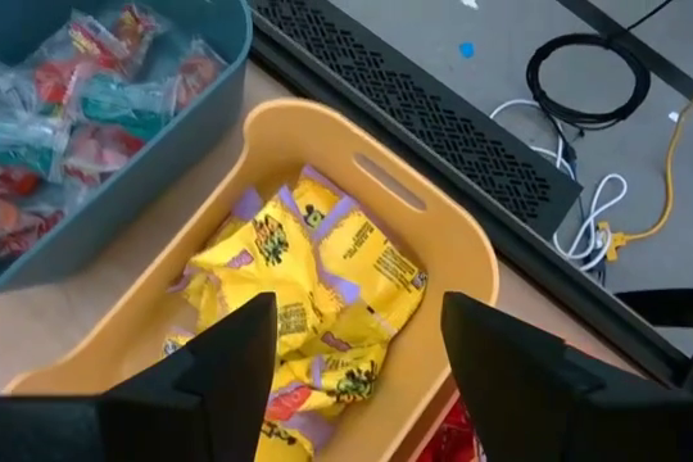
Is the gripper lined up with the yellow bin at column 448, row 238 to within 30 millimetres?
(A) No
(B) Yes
(A)
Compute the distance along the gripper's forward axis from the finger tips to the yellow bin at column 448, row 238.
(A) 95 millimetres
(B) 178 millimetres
(A)
